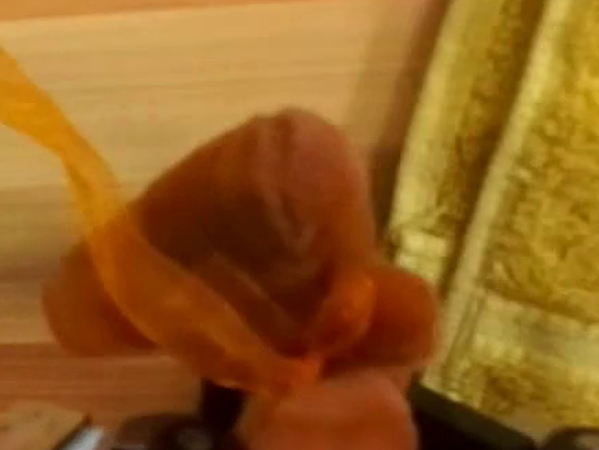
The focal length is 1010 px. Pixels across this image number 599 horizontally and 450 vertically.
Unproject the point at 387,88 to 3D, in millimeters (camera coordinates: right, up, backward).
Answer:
(14, 23, -178)

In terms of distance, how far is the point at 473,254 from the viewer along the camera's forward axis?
174mm

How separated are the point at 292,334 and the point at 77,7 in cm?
7.2

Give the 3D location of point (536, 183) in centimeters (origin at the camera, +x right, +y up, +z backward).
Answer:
(3.7, 0.6, -17.2)

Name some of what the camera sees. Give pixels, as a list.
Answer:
- orange-brown plush toy (284, 206)

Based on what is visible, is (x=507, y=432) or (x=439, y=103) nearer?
(x=507, y=432)

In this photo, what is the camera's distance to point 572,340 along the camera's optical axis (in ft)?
0.582

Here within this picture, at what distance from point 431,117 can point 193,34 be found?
42 millimetres

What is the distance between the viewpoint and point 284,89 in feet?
0.581

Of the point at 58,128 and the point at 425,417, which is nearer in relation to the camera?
the point at 425,417

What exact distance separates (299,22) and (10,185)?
0.058 metres

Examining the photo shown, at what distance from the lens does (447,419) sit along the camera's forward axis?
0.458 feet

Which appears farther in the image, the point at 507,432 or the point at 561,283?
the point at 561,283

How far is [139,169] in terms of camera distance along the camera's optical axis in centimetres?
17.9

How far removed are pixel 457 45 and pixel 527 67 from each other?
0.037 feet

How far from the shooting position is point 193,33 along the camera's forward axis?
0.174 metres

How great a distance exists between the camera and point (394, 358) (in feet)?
0.467

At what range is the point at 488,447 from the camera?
0.133 metres
